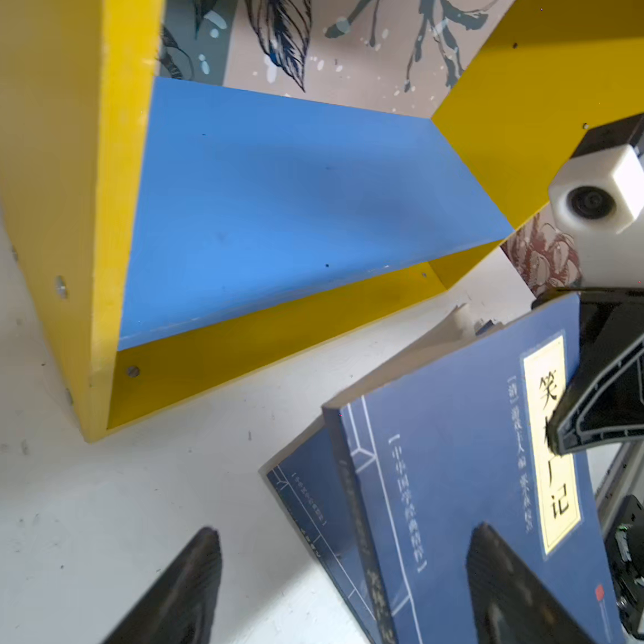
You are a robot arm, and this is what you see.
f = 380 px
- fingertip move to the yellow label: 9 centimetres right, then 0 centimetres up, then 8 centimetres forward
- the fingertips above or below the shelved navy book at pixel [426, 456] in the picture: below
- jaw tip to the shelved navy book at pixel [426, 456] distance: 4 centimetres
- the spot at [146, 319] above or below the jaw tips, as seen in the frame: above
